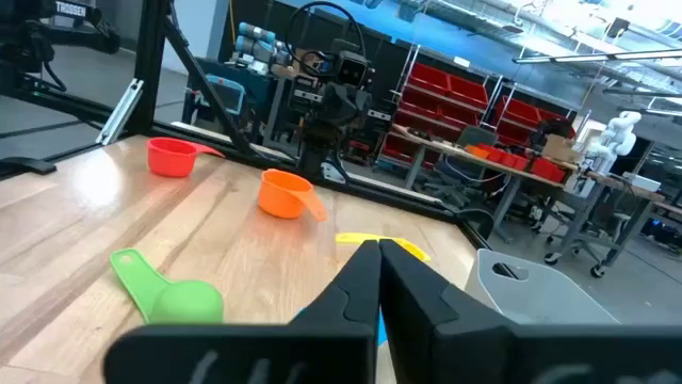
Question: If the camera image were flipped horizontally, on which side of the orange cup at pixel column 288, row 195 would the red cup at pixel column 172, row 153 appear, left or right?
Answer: right

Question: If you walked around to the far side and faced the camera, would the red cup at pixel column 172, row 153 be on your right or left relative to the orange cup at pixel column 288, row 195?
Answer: right

